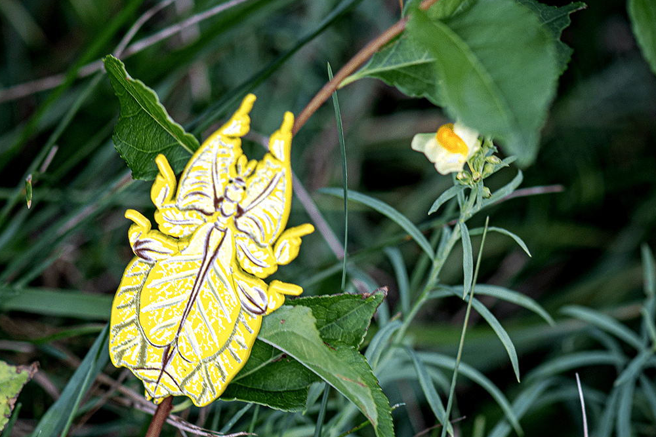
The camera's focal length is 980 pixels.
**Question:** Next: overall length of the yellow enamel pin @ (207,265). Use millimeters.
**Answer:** Around 66 mm

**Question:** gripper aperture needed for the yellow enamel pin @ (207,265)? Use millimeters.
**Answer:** Around 37 mm

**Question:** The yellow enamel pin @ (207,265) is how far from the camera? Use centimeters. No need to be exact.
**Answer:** Around 20 cm

